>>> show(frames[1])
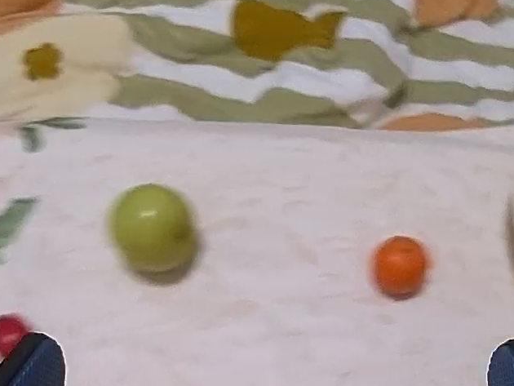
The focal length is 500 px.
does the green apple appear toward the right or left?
Left.
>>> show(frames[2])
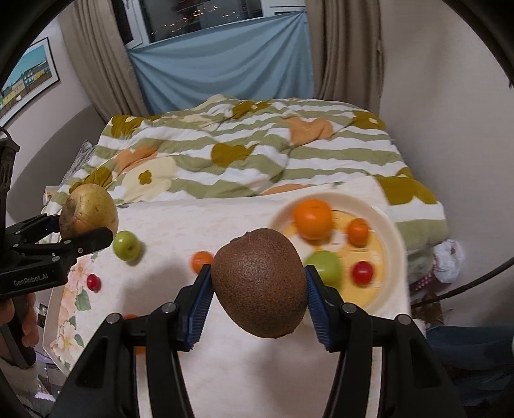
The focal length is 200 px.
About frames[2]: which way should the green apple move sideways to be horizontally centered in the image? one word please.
Right.
